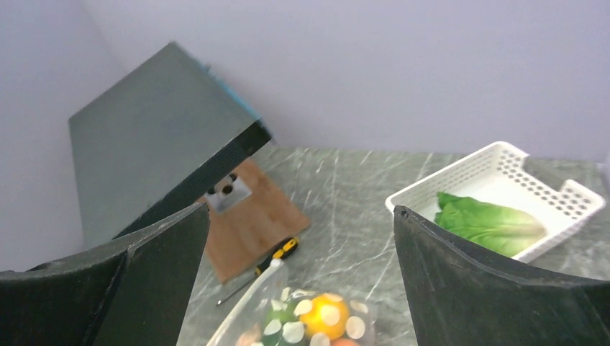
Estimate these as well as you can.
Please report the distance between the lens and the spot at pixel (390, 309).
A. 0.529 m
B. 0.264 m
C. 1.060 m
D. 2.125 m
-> A
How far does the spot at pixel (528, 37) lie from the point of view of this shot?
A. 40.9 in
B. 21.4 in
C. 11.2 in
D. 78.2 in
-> B
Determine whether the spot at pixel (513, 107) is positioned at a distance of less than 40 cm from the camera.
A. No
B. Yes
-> A
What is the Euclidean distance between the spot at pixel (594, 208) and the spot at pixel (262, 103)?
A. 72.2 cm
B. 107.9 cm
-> A
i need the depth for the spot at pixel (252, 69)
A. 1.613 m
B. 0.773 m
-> B
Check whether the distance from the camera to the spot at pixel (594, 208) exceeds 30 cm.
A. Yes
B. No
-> A
